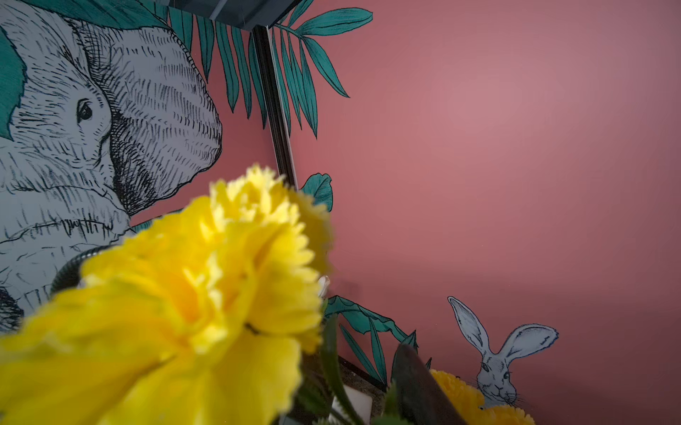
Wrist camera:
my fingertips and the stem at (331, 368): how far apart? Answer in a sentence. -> The stem at (331, 368) is located 0.6 centimetres from the end effector's fingertips.
